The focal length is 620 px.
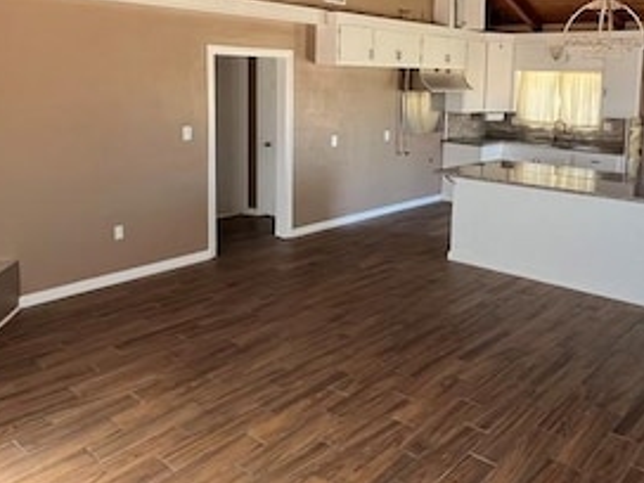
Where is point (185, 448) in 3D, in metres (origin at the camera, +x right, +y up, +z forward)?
(-0.63, -0.96, 3.26)

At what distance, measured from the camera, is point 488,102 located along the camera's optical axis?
27.9ft

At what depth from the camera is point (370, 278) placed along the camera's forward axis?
567cm

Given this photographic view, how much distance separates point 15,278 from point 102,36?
6.37ft

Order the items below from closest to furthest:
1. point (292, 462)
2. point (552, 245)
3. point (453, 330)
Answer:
1. point (292, 462)
2. point (453, 330)
3. point (552, 245)

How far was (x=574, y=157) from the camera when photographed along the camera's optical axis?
8414 millimetres

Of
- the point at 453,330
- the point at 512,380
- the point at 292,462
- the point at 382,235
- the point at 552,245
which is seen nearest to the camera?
the point at 292,462

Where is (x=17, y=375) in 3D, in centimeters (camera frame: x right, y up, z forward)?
(-176, -74, 402)

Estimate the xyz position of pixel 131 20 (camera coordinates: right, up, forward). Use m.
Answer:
(-1.55, 1.86, 5.06)

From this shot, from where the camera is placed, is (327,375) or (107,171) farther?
(107,171)

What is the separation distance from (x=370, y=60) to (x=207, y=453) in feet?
16.1

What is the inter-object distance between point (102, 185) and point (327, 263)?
84.1 inches

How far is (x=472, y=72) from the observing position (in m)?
8.23

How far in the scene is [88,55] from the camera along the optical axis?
490cm

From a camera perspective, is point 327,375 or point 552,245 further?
point 552,245

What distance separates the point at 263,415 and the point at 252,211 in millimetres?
4768

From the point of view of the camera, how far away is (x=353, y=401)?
362 centimetres

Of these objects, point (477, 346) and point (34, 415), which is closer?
point (34, 415)

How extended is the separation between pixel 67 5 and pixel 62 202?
1.52 metres

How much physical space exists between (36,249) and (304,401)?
261cm

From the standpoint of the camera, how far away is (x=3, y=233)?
480 centimetres

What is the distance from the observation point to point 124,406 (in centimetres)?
366

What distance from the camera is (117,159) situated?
209 inches
